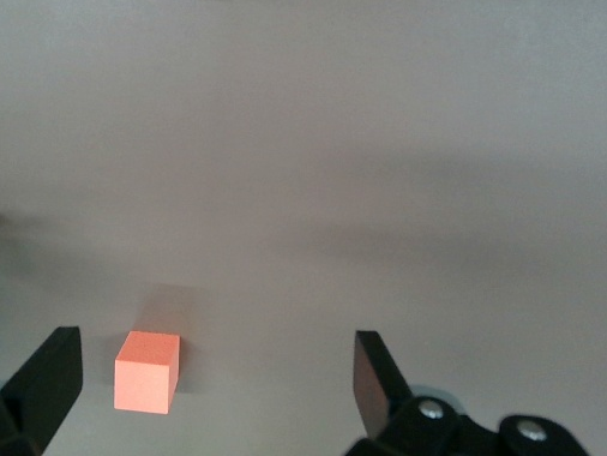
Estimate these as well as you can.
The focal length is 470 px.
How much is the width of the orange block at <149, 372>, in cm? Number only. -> 7.5
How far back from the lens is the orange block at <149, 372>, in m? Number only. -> 0.503
